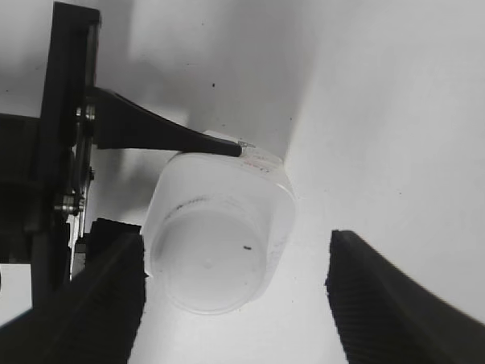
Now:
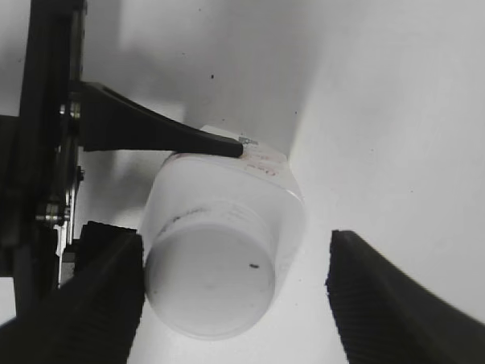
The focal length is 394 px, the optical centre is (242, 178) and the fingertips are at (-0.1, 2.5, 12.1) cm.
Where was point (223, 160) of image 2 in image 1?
[222, 158]
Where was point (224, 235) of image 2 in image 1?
[221, 220]
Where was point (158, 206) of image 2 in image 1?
[163, 197]
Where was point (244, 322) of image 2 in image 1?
[238, 299]
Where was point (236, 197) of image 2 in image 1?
[233, 190]
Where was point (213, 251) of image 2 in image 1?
[211, 235]
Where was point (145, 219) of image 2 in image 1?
[151, 211]
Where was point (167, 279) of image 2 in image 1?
[171, 259]
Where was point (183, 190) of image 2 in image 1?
[186, 182]
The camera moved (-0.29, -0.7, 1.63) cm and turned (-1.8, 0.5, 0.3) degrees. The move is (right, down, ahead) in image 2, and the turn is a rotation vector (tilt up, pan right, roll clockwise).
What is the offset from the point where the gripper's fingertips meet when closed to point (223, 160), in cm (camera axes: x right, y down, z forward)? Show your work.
Same point in image 1: (222, 158)
Lens distortion: small, but the point shifts too little to triangulate reliably
Estimated depth ≈ 14.7 cm
Right of the camera = (x − centre x) × depth / focal length = (223 − 242) × 14.7 / 394 = -0.7 cm
Down from the camera = (y − centre y) × depth / focal length = (160 − 178) × 14.7 / 394 = -0.7 cm
From the fingertips = (right, down, depth) − fingertips = (-0.7, -0.7, 14.7) − (-0.1, 2.5, 12.1) = (-0.6, -3.2, 2.6) cm
Between the fingers? no
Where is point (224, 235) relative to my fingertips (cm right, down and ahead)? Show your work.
Same point in image 1: (221, 220)
Lens distortion: small
With the camera's turn undone = (221, 220) rotated by (1.8, -0.5, -0.3) degrees = (218, 208)
Shift in y = 208 − 235 = -27 px
Pixels from centre = 208 − 178 = 30 px
Depth = (focal length × move down − pixels from centre × move ahead) / shift = (394 × (-0.7) − 30 × 1.63) / (-27) = (-275.8 − 48.9) / (-27) = -324.7 / (-27) = 12.0 cm
Right of the camera = (x − centre x) × depth / focal length = (224 − 242) × 12.0 / 394 = -0.5 cm
Down from the camera = (y − centre y) × depth / focal length = (235 − 178) × 12.0 / 394 = 1.7 cm
From the fingertips = (right, down, depth) − fingertips = (-0.5, 1.7, 12.0) − (-0.1, 2.5, 12.1) = (-0.4, -0.8, -0.1) cm
Between the fingers? yes
